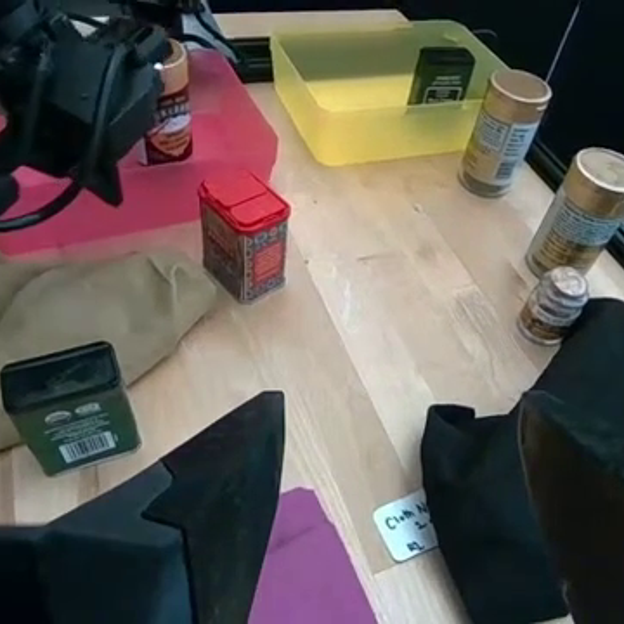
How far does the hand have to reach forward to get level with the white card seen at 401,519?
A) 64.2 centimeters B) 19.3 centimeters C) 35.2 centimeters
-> B
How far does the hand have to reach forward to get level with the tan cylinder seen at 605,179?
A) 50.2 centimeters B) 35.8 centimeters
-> B
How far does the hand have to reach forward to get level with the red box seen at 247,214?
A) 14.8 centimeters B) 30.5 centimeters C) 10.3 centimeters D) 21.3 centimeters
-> B
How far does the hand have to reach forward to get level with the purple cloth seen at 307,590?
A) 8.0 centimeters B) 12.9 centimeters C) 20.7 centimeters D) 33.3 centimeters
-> B
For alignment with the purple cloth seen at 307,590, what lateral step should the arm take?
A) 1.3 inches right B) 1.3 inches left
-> B
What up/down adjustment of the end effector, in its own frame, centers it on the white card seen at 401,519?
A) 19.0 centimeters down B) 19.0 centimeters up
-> A
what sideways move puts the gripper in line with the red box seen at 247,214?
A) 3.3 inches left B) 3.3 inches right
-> A
